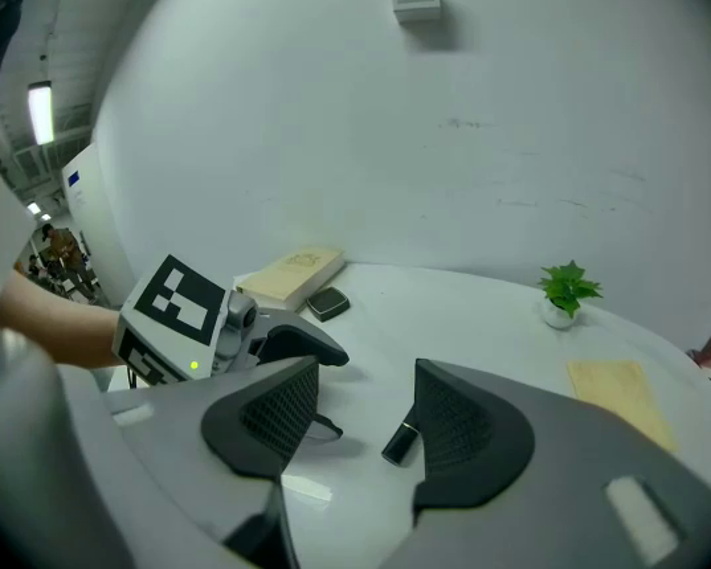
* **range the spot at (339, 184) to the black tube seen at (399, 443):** 47.3 cm
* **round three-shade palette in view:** no
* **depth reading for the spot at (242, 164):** 48.5 cm
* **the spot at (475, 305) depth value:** 33.4 cm
